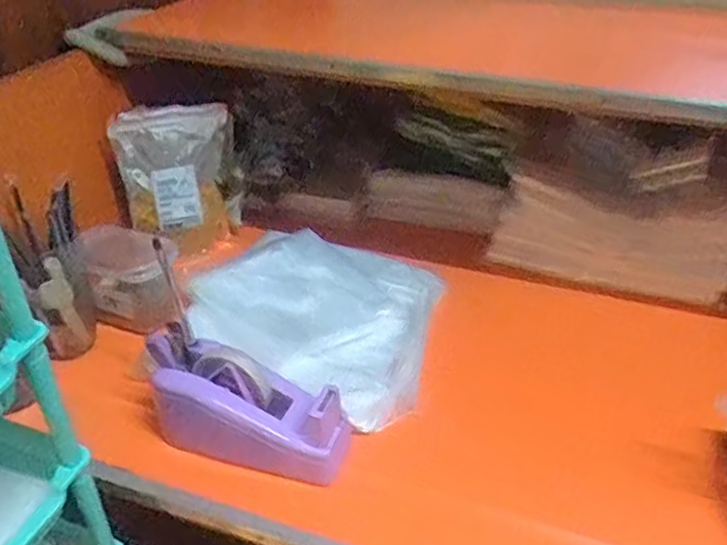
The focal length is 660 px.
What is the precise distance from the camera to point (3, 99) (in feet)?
2.999

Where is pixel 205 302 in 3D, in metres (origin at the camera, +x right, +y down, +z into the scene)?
(-0.201, 0.038, 0.841)

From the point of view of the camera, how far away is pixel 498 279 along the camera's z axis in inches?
37.33

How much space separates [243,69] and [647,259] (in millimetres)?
591

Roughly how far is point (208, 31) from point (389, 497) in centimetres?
111.7

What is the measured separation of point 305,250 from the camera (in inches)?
36.09

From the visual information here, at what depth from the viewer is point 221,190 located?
991 millimetres

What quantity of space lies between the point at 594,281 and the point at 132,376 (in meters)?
0.619

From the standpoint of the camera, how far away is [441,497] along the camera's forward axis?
662 mm

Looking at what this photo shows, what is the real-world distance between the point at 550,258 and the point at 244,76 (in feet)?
1.585

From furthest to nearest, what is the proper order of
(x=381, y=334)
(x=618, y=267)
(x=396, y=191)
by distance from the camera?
(x=396, y=191) > (x=618, y=267) > (x=381, y=334)

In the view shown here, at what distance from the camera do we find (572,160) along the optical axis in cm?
91.7

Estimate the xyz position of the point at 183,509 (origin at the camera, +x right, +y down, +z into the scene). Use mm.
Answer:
(-173, 227, 636)

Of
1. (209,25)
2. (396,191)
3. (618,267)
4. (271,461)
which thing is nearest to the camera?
(271,461)

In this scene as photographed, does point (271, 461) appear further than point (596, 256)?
No

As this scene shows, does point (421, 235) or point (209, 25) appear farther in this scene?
point (209, 25)

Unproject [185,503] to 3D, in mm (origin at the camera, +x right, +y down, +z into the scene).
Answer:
(-171, 221, 636)

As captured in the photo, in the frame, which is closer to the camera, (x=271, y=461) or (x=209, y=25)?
(x=271, y=461)

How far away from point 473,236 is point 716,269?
330mm

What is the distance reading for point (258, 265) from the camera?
2.890 feet

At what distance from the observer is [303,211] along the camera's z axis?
3.548ft

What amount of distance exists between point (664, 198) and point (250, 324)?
0.593m

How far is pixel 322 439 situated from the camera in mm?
649
